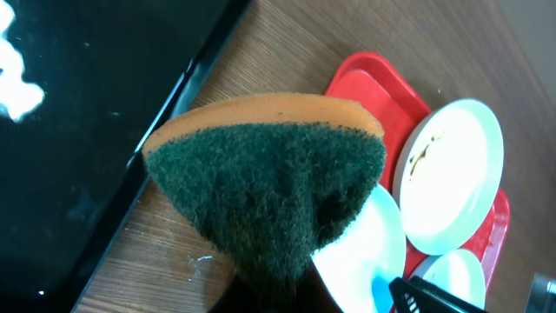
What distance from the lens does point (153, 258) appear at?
20.1cm

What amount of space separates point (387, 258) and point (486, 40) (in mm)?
339

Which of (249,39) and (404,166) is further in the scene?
(404,166)

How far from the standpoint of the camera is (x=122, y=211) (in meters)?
0.166

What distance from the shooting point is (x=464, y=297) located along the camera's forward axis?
1.294 ft

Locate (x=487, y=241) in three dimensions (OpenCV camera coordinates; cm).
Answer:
(32.3, 13.0, 43.2)

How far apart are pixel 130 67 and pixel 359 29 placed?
213mm

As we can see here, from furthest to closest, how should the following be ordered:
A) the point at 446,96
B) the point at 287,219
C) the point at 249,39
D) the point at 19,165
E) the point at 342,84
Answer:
the point at 446,96, the point at 342,84, the point at 249,39, the point at 19,165, the point at 287,219

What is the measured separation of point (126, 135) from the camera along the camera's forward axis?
7.27 inches

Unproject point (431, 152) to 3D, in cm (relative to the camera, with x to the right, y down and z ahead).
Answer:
(17.7, -0.6, 32.5)

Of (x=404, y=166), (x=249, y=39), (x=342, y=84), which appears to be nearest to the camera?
(x=249, y=39)

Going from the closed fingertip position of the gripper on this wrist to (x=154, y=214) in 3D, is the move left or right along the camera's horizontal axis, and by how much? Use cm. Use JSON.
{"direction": "left", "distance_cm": 8.7}

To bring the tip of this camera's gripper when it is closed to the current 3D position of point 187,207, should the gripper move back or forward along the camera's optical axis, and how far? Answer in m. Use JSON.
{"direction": "back", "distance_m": 0.026}

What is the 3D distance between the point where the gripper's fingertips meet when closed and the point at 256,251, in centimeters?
3.4

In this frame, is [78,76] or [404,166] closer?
[78,76]

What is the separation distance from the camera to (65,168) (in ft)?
0.560

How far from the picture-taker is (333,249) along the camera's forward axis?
276mm

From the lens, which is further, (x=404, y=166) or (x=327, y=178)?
(x=404, y=166)

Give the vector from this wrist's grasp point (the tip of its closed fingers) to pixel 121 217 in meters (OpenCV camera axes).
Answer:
(-0.091, 0.002, 0.068)

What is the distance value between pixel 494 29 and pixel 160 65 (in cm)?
46.1

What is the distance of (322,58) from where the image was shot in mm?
260

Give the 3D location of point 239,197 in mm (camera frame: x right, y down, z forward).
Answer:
(-9, 9, 64)

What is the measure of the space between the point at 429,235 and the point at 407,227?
0.155 ft

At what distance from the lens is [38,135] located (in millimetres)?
163

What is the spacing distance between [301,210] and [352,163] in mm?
16

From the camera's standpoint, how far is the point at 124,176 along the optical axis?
186mm

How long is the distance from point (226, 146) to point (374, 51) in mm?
277
